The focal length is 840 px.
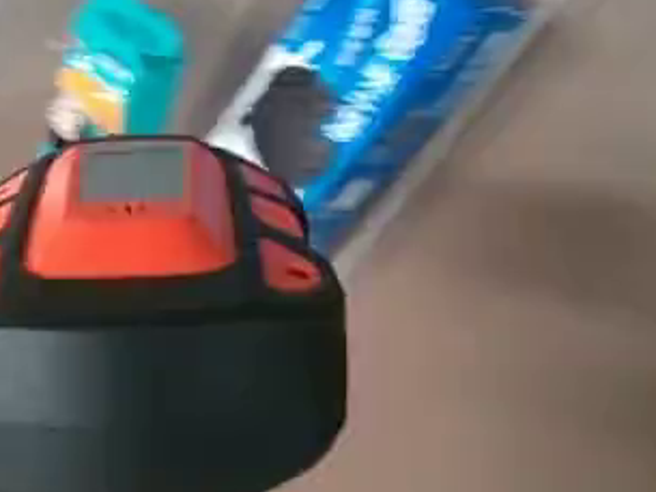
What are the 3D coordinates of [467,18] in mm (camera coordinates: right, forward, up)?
(49, 317, 82)

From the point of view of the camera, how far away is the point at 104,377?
0.275ft

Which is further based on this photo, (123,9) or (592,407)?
(592,407)

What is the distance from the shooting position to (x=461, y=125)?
41.2 centimetres

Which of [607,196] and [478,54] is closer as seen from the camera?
[478,54]

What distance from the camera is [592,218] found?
389mm

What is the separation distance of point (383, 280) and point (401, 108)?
137 mm

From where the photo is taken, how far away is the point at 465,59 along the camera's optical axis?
1.113 feet

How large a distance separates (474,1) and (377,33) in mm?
37

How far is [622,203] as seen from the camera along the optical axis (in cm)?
38.0

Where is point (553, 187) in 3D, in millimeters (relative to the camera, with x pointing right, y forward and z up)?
(100, 395, 25)

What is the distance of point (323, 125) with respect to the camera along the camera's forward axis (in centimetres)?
35.1

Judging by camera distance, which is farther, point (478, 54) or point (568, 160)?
point (568, 160)

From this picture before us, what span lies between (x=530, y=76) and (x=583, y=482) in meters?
0.20

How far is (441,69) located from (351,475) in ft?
0.86

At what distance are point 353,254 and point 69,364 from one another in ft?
1.23

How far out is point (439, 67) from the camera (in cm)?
32.9

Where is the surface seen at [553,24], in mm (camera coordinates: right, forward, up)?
(95, 381, 94)

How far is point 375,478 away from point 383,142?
0.22 meters

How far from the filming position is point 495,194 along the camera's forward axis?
1.347 feet

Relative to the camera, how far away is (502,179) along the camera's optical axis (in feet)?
1.34
